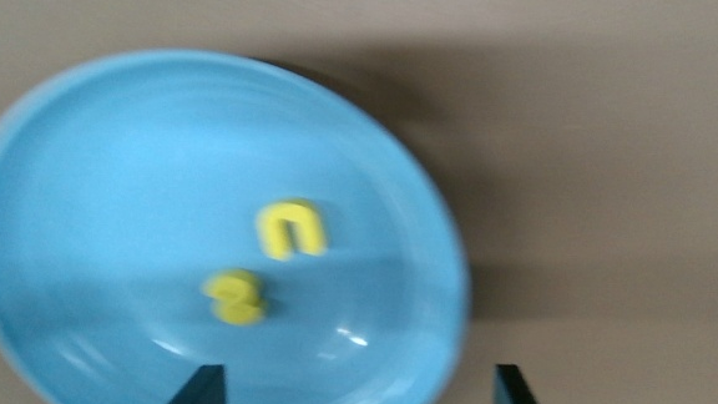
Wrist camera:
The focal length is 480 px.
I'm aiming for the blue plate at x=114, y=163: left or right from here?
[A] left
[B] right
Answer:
[A]
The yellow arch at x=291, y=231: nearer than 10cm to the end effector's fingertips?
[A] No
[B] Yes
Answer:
[B]
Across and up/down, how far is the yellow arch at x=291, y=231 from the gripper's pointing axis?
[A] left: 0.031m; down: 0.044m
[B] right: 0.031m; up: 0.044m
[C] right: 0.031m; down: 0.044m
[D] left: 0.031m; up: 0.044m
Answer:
[D]
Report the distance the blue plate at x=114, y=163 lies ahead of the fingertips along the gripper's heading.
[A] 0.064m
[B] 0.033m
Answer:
[B]
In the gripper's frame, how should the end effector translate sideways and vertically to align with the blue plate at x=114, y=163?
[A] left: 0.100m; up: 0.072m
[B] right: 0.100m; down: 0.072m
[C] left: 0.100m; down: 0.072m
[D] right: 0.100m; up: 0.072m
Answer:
[A]
